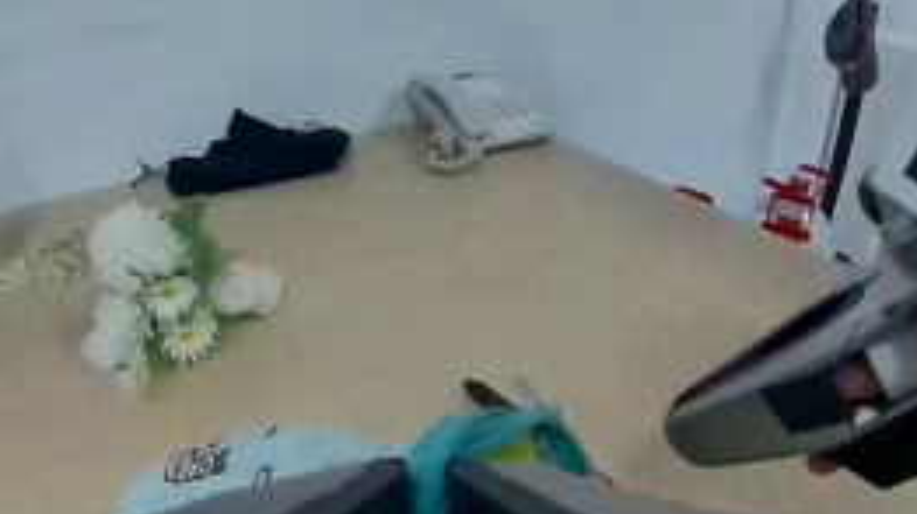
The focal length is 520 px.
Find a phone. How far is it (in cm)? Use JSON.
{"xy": [470, 117], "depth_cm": 74.8}
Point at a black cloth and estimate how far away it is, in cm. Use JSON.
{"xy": [253, 155], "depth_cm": 70.8}
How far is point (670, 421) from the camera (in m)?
0.192
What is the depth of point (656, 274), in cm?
45.6
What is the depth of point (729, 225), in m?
0.534
